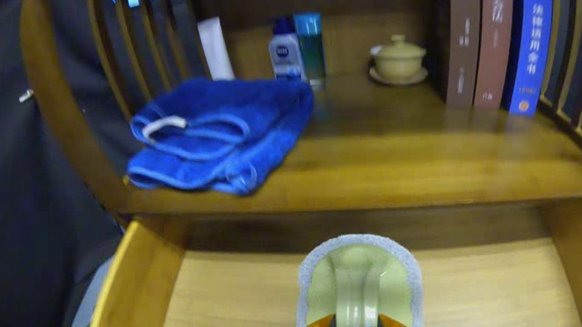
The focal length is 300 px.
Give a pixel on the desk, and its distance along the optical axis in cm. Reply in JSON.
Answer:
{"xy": [425, 162], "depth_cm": 24.3}

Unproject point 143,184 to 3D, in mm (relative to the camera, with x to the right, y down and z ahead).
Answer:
(-167, 20, 304)

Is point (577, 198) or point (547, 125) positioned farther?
point (547, 125)

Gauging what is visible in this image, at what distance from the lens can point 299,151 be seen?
0.30 metres

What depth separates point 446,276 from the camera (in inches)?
9.98

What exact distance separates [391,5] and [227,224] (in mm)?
445

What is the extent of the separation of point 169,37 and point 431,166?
0.41 meters

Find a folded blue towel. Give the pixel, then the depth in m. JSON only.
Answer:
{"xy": [217, 132], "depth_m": 0.276}

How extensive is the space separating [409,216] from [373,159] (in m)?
0.12

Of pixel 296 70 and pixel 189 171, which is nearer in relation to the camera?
pixel 189 171

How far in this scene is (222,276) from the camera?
32.8 cm

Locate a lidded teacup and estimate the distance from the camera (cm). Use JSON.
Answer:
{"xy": [397, 59], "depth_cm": 36.1}

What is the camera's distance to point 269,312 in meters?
0.28

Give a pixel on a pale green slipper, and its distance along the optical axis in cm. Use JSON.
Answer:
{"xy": [360, 282], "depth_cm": 13.2}

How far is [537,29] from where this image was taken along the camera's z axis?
0.21 m

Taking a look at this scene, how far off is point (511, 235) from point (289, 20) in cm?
45.6

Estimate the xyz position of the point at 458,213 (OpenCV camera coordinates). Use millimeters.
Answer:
(198, 65, 309)

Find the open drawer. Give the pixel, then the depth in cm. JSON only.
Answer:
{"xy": [135, 298], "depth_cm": 25.7}

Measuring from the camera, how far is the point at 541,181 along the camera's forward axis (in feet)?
0.61

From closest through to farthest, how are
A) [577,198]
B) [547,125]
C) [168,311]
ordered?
[577,198] < [547,125] < [168,311]

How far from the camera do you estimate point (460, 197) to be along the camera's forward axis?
198 millimetres

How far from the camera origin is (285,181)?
0.867 feet
